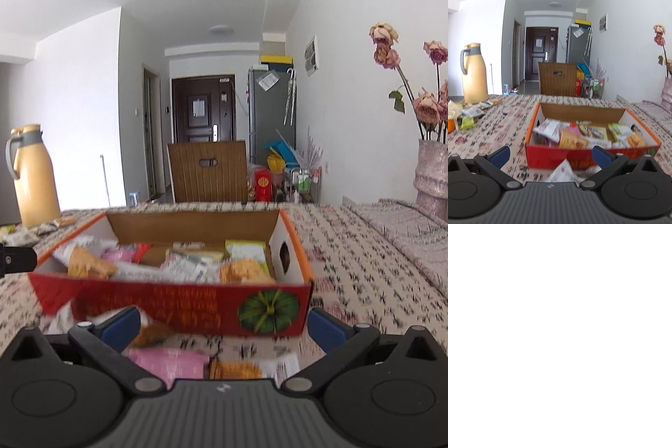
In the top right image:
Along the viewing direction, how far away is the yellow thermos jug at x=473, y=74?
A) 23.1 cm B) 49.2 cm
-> B
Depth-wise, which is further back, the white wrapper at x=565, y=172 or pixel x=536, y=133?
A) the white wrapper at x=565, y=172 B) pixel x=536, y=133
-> B
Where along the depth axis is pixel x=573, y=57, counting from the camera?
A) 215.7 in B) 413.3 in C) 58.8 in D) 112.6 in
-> D
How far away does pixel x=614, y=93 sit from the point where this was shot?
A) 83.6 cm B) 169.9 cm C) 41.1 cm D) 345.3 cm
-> B
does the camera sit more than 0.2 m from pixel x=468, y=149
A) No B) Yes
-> B
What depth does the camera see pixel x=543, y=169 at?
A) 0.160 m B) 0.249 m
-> B
